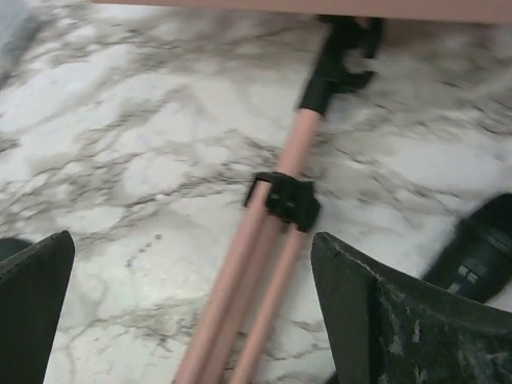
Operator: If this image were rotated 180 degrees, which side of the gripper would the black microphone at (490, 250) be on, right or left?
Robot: left
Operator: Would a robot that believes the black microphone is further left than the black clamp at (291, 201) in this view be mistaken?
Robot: yes
